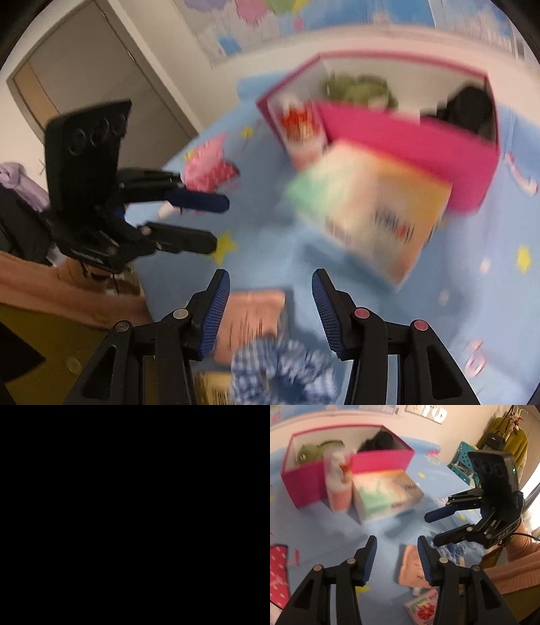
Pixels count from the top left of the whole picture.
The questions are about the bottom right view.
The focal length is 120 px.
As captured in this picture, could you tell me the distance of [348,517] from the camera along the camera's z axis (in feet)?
0.654

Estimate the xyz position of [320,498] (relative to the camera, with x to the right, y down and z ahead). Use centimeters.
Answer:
(-16.5, -3.1, 18.2)

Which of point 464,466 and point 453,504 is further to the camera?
point 464,466

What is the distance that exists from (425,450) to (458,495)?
0.429 m

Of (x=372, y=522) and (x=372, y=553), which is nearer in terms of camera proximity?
(x=372, y=553)

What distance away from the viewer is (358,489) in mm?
176

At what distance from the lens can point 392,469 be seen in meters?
0.249

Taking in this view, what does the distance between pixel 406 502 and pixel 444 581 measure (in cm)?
16.2

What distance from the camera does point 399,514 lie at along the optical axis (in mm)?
248

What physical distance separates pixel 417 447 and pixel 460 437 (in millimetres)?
445

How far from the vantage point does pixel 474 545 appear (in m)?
0.281

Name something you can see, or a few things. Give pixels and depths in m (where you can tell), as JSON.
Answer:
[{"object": "green plush", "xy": [309, 452], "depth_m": 0.170}, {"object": "pastel tissue pack", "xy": [386, 493], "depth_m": 0.191}, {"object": "teal basket", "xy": [463, 461], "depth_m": 0.748}, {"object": "orange-white pack", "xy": [339, 480], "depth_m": 0.134}, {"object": "floral tissue pack", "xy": [424, 612]}, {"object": "blue gingham scrunchie", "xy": [456, 549], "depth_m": 0.227}]

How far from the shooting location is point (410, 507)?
23.6 cm

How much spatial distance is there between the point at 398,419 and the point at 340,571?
1.585 feet

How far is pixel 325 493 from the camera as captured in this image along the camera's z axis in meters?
0.182

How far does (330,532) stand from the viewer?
168mm

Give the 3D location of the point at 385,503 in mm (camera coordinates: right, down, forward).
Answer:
(-31, -18, 182)

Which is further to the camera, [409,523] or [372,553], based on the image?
[409,523]
